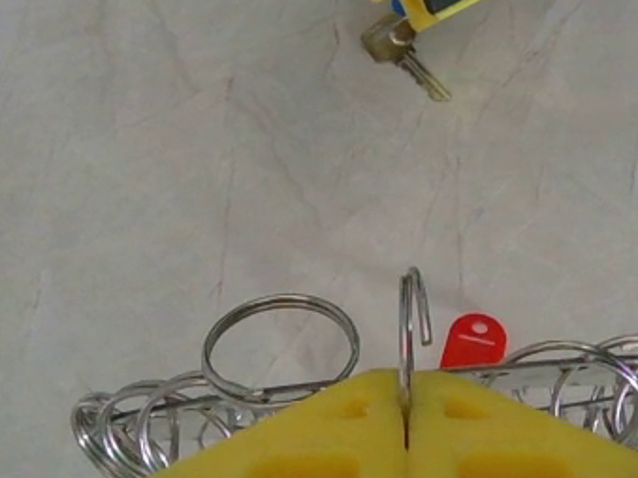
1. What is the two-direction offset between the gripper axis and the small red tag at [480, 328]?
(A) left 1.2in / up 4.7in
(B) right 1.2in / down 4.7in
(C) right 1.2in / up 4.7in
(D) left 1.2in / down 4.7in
B
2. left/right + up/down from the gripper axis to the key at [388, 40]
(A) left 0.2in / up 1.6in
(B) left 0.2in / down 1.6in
B
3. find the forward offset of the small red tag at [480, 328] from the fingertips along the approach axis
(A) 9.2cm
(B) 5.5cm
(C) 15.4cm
C
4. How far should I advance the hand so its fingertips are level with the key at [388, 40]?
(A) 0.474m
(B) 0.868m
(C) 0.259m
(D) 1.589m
C
